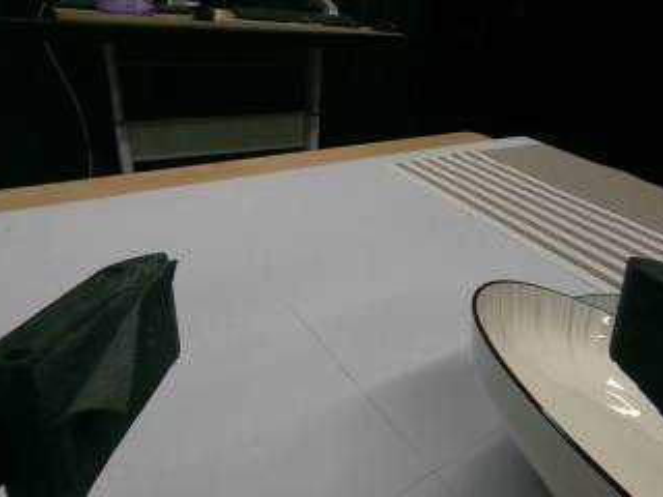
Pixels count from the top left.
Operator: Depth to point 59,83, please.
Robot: ~143.7cm
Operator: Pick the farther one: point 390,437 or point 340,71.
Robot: point 340,71
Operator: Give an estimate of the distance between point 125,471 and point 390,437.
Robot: ~11.6cm
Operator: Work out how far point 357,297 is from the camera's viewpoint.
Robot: ~30.7cm
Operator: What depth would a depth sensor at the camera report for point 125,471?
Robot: ~18.9cm
